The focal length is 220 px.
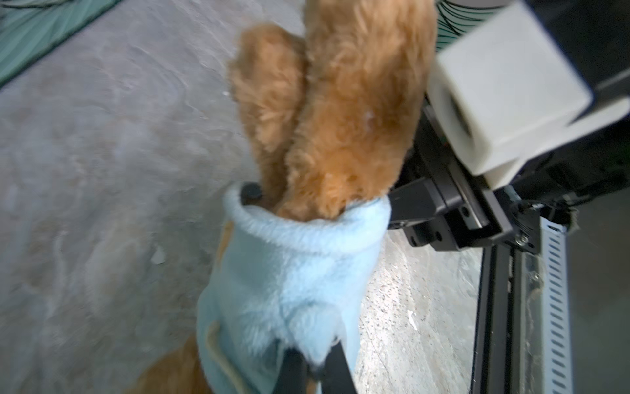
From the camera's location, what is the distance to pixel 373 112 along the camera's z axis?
9.0 centimetres

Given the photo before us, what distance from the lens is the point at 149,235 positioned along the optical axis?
0.27 metres

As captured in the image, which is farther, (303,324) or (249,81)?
(249,81)

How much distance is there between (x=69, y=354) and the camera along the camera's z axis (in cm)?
21.8

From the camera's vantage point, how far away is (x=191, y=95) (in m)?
0.35

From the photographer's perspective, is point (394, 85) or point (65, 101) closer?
point (394, 85)

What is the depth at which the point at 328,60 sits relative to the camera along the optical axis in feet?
0.29

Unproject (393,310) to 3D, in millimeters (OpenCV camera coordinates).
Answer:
(106, 127, 280)

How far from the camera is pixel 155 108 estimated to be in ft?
1.08

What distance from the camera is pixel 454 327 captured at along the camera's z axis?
0.931ft

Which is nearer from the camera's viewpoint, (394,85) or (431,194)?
(394,85)

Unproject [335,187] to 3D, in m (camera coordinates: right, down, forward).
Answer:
(0.011, -0.006, 0.093)

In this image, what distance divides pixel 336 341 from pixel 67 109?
44.9 cm

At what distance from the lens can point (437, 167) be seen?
0.12 meters

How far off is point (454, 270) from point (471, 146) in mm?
308

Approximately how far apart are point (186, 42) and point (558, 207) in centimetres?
67.4

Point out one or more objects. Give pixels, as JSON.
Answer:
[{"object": "garment", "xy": [289, 273]}]

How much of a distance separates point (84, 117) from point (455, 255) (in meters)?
0.56
